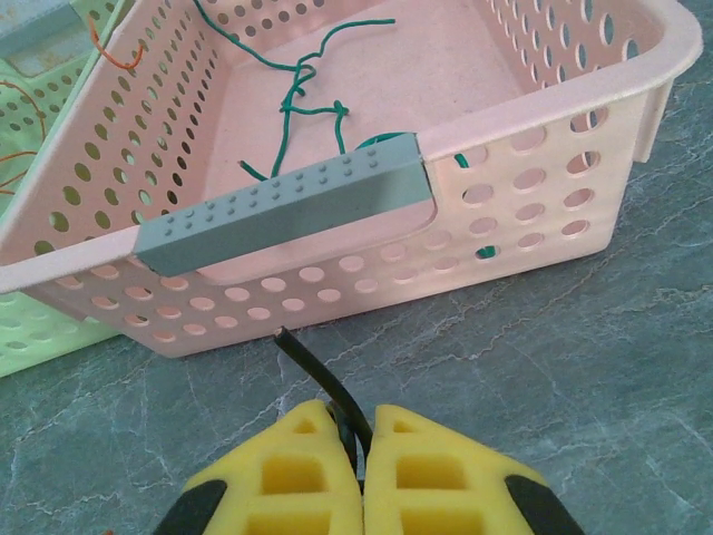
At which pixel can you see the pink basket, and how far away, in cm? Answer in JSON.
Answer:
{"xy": [535, 200], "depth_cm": 12.8}

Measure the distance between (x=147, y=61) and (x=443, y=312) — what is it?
0.228m

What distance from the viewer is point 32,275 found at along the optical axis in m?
0.125

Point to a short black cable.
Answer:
(318, 373)

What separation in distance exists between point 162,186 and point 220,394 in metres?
0.118

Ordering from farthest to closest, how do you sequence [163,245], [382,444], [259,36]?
[259,36] → [163,245] → [382,444]

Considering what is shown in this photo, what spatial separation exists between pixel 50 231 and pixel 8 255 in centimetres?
2.0

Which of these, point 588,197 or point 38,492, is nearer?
point 588,197

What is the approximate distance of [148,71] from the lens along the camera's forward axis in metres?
0.254

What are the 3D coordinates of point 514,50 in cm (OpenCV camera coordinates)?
(7.7, -10.7, 21.7)

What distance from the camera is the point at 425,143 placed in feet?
0.328

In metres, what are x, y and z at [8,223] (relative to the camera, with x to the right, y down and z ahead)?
(-0.122, -0.014, 0.149)

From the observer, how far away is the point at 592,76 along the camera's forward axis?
9.4 cm

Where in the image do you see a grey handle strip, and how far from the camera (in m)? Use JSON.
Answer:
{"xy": [280, 212], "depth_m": 0.107}

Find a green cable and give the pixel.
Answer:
(289, 108)

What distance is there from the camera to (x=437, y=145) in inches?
3.89

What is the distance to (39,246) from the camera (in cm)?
15.7

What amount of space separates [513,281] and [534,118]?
8.3cm

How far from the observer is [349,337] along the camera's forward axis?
17.7 cm

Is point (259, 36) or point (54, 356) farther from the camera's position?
point (259, 36)

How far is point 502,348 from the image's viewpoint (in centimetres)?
15.3
